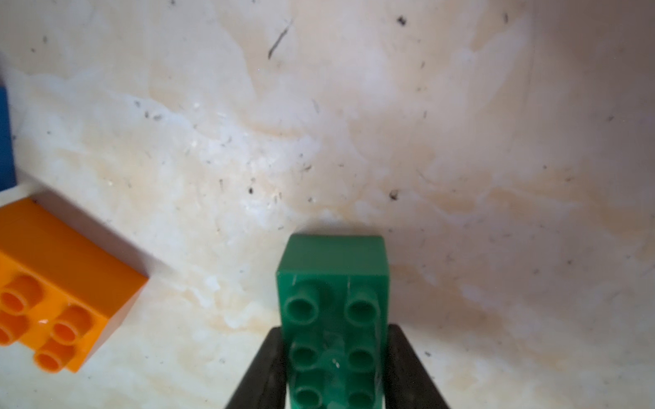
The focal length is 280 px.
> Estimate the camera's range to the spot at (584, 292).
9.6 centimeters.
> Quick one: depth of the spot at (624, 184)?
8.1 centimeters.
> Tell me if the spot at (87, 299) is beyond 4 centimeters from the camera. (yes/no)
Yes.
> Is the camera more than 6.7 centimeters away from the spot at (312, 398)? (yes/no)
Yes.
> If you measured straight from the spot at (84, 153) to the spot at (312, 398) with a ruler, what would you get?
10.3 centimeters.
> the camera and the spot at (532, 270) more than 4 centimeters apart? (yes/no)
Yes.
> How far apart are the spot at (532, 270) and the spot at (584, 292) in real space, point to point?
2.0 centimeters.
